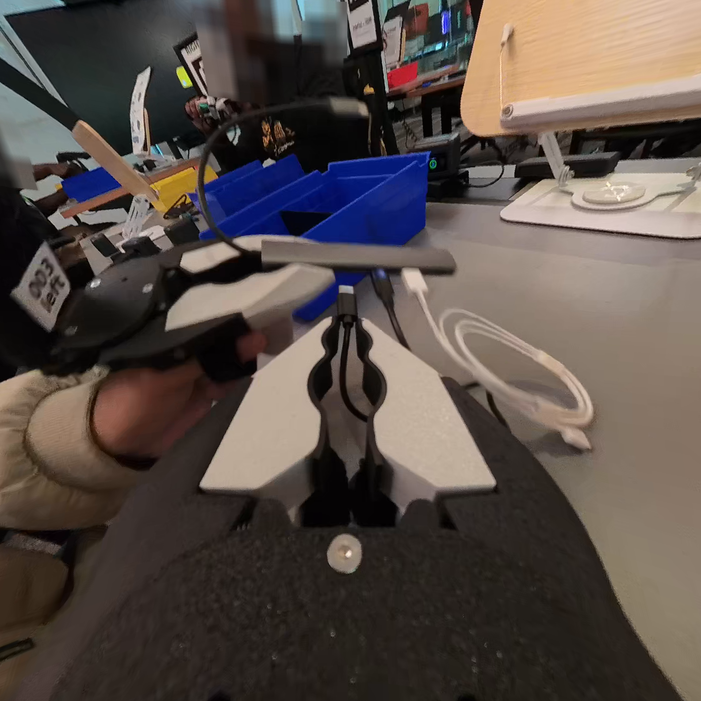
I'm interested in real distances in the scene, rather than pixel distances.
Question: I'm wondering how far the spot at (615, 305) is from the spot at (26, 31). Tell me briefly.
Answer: Looks like 410.0 centimetres.

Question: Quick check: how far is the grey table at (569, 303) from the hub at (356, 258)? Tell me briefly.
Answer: They're about 22.9 centimetres apart.

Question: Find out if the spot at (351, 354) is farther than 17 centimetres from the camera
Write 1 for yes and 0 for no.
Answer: 1

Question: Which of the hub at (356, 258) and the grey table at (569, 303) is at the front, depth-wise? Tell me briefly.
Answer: That's the hub.

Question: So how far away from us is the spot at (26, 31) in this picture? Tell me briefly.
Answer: 223.2 centimetres, roughly.

